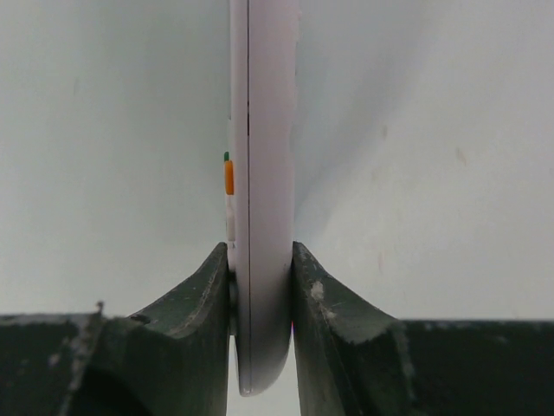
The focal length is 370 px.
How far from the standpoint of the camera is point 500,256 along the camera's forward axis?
0.175 metres

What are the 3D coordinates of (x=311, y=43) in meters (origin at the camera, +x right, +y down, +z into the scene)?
(0.013, -0.066, 0.149)

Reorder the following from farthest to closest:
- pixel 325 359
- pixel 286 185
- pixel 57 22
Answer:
pixel 57 22 > pixel 286 185 > pixel 325 359

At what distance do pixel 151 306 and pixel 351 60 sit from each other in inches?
4.77

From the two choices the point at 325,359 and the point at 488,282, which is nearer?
the point at 325,359

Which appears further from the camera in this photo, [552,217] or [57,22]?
[552,217]

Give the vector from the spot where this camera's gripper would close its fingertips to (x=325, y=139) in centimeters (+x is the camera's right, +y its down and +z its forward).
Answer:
(2.7, -4.7, 1.0)

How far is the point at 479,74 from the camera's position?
0.506 feet

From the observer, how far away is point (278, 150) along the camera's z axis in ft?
0.350

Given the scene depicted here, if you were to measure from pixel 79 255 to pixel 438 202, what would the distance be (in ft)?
0.544

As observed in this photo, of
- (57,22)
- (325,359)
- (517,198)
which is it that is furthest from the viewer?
(517,198)

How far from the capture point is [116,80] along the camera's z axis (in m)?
0.150

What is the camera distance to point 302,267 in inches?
4.42

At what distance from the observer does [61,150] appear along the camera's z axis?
0.157 meters

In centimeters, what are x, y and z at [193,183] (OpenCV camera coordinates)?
(-3.7, -1.1, 16.2)

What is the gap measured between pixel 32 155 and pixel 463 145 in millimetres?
186

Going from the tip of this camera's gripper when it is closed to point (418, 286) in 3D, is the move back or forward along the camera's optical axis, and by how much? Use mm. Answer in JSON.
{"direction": "forward", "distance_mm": 29}

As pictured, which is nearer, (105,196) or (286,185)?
(286,185)

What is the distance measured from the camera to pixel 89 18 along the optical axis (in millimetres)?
144

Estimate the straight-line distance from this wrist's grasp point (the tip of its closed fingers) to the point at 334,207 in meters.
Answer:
0.040

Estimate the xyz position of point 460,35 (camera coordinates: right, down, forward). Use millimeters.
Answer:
(73, -69, 150)

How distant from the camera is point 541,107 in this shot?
159 millimetres

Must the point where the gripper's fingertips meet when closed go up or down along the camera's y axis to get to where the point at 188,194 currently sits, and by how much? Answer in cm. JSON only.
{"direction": "up", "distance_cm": 2.4}

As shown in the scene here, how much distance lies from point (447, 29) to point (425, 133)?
4.1 centimetres

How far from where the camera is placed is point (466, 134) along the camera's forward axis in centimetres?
16.1

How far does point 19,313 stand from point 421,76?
22.0cm

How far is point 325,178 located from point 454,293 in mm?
84
